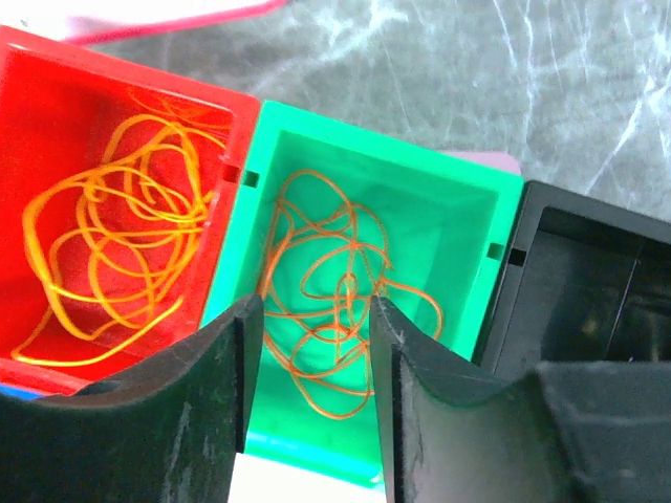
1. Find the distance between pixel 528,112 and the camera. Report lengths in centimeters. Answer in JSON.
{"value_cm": 27.9}
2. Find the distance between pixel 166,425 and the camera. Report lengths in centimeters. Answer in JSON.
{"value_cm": 6.7}
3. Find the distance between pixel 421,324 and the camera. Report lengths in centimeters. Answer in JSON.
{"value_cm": 26.2}
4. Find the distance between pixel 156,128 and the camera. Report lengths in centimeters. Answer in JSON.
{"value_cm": 26.6}
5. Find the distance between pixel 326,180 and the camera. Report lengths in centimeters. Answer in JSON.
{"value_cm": 26.6}
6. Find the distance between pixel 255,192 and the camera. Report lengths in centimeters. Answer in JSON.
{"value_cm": 19.7}
